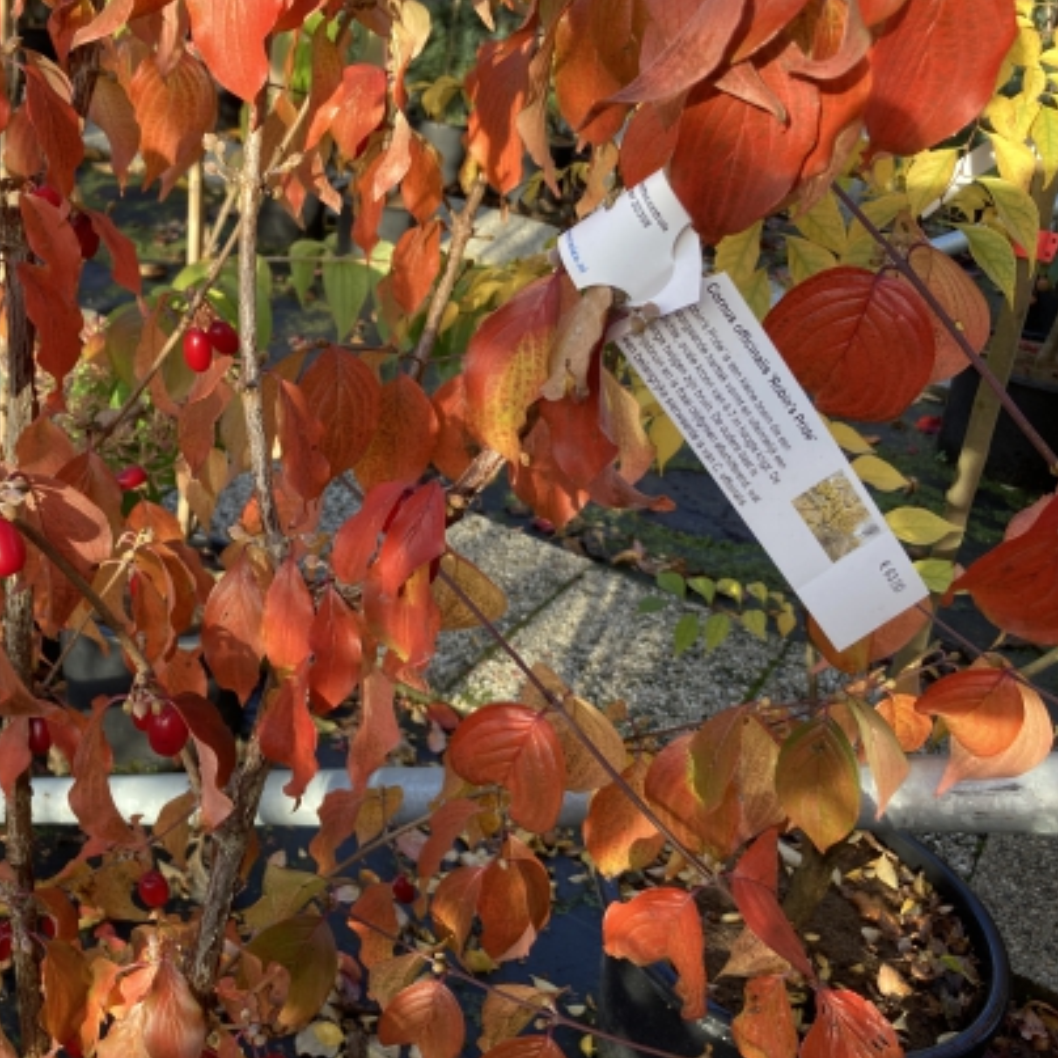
Query: Less than 100cm from the camera: is that where the red autumn leaf at pixel x=938, y=40 is? Write 1 for yes and 0 for no.
Result: 1
Query: need distance the red autumn leaf at pixel x=938, y=40 to the surface at x=580, y=420
Tell me briefly.
Result: 17.6cm or so.
Query: what depth is the white plastic plant label at pixel x=776, y=456 at
Tell me briefly.
Result: Roughly 61.7cm from the viewpoint.
Query: How far is it from the surface at x=862, y=603 over to the white plastic plant label at pixel x=776, y=456? Tell me briefly.
Result: ~5.9cm
Query: How far is the surface at x=836, y=553 located from the surface at x=674, y=346? Tell me briefly.
Result: About 8.2cm apart.
Query: is the surface at x=674, y=346 further away than 40cm from cam
Write 1 for yes and 0 for no.
Result: 1
